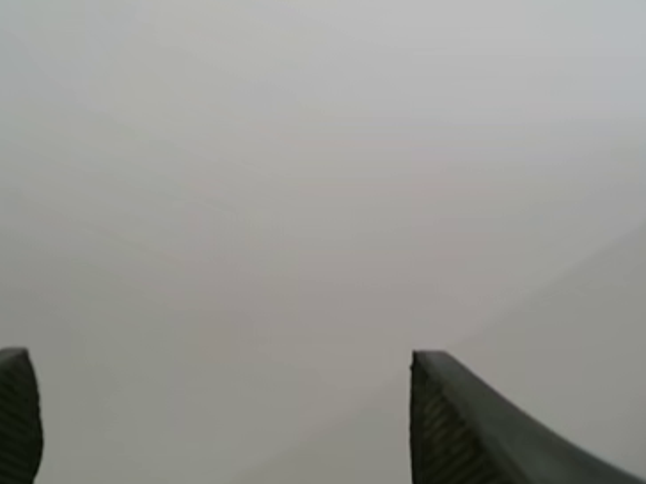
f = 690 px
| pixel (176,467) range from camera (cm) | 42 |
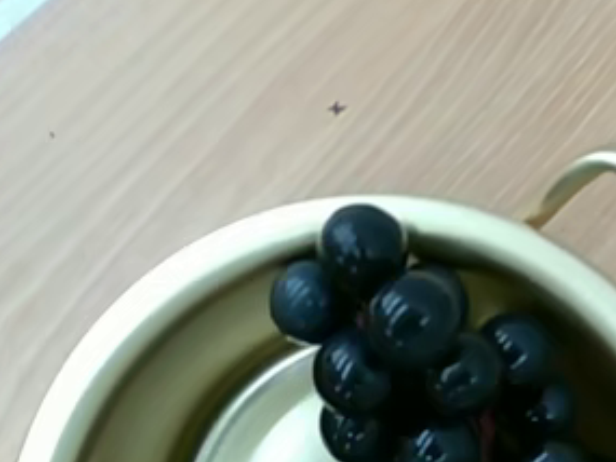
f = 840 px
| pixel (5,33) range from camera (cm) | 31 |
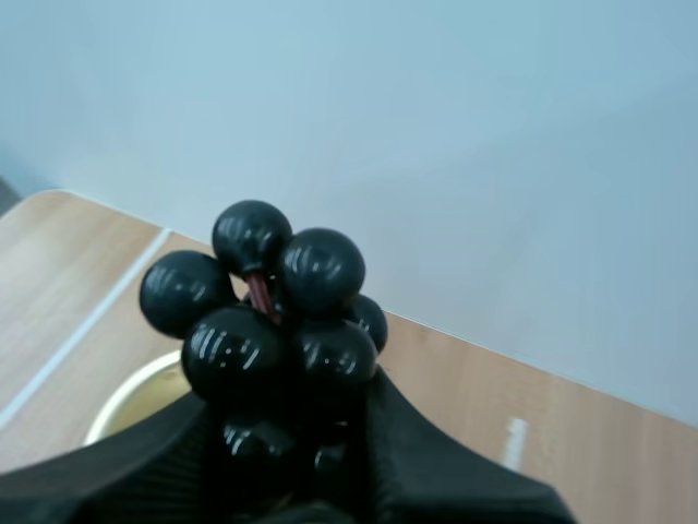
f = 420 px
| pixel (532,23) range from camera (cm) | 19 |
